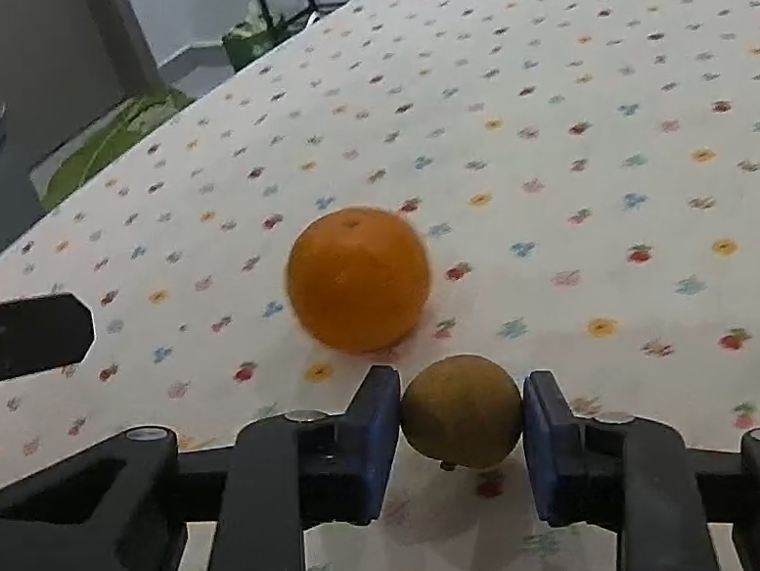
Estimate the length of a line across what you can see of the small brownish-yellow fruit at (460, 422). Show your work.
Physical size: about 2.1 cm
Edge pixels: (455, 465), (469, 354)
Apparent size = sqrt((469 - 455)^2 + (465 - 354)^2) = 112 px
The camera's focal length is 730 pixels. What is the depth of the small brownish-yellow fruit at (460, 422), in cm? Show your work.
Distance = focal length * physical size / apparent size = 730 * 2.1 / 112 = 13.7 cm
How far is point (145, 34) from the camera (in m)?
2.592
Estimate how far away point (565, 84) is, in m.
0.314
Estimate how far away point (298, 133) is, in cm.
33.9
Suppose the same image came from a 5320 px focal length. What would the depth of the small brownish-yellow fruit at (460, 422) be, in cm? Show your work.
Distance = focal length * physical size / apparent size = 5320 * 2.1 / 112 = 99.8 cm
